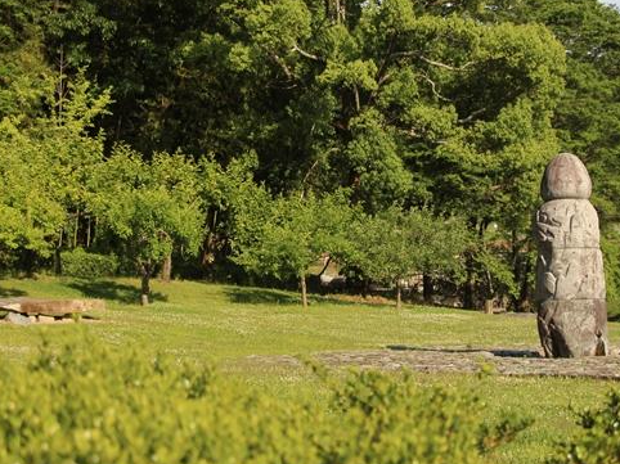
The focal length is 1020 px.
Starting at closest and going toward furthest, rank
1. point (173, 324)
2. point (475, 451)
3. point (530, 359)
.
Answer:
point (475, 451)
point (530, 359)
point (173, 324)

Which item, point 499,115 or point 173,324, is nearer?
point 173,324

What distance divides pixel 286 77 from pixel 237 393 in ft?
122

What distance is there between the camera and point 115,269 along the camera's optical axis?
43.6m

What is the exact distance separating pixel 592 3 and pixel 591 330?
33643 millimetres

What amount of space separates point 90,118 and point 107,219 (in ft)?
37.9

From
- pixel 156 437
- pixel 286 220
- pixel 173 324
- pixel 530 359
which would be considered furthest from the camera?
pixel 286 220

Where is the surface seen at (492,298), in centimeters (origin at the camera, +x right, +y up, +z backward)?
(829, -305, -4612)

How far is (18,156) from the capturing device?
117ft

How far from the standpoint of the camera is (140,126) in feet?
166

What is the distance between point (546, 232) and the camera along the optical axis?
20482 mm

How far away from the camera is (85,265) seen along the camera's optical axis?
1699 inches

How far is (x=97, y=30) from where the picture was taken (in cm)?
4647

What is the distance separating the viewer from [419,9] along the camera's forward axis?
42.2m

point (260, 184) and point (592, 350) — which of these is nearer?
point (592, 350)

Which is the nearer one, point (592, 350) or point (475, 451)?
point (475, 451)

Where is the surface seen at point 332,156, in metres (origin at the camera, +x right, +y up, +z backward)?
(0.99, 3.33, -44.49)

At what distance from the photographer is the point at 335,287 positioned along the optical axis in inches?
1940

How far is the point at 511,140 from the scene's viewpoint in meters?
40.9

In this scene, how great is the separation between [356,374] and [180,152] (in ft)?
120

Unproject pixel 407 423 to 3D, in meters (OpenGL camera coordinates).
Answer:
(0.63, -1.25, -6.66)

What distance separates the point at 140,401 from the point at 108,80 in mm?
43449

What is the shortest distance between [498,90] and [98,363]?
37.4 m
